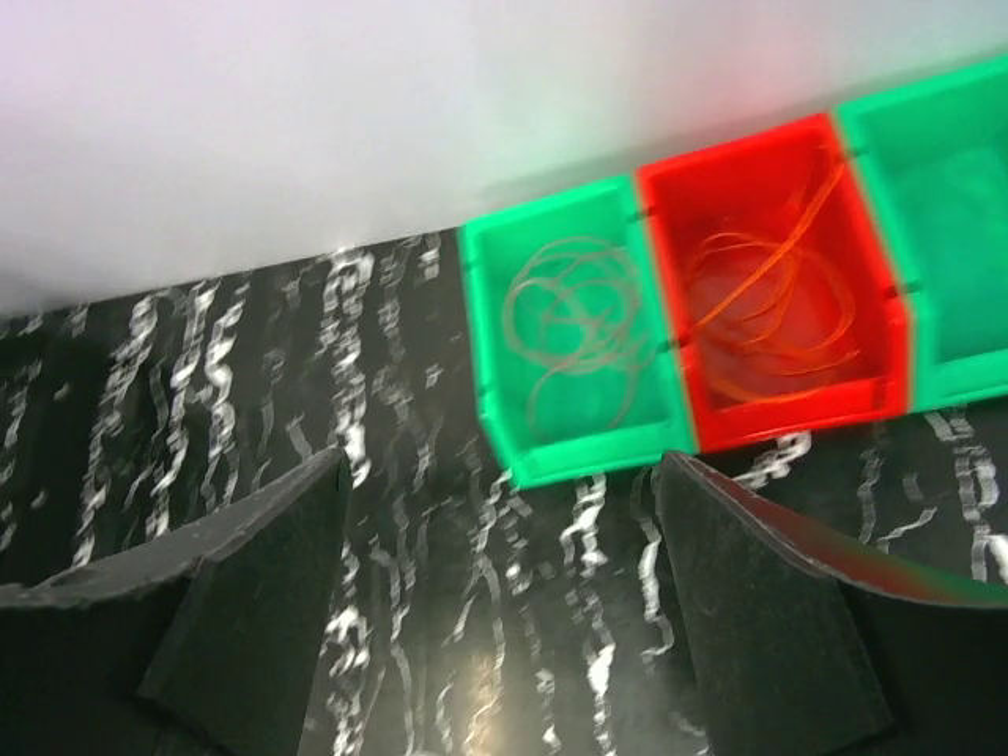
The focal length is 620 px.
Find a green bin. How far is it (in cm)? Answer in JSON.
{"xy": [591, 448], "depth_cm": 39.1}
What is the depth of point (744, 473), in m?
0.40
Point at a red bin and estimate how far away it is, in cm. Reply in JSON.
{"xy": [741, 418], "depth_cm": 36.6}
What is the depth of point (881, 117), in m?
0.36
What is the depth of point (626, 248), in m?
0.45
